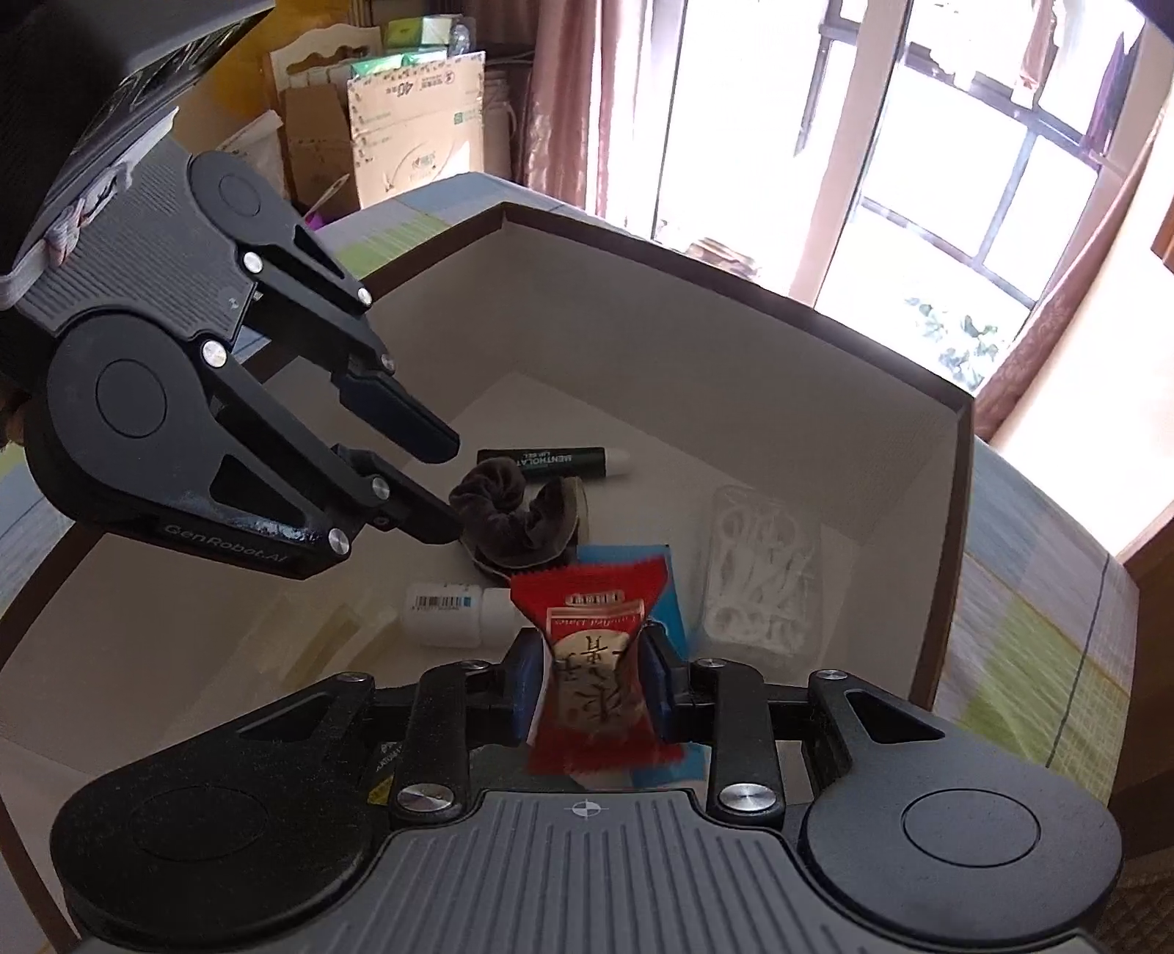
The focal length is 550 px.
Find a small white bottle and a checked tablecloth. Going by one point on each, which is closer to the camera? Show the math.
Small white bottle: pixel (448, 613), depth ≈ 22.3 cm
Checked tablecloth: pixel (1028, 624), depth ≈ 25.1 cm
Comparison: 22.3 < 25.1
Closer to the camera: small white bottle
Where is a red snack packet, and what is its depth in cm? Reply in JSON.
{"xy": [595, 646], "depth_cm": 12.7}
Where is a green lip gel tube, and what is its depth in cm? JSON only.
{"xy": [551, 459], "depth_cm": 28.4}
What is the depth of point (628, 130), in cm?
128.2
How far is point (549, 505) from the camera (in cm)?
24.1
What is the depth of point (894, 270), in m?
1.483
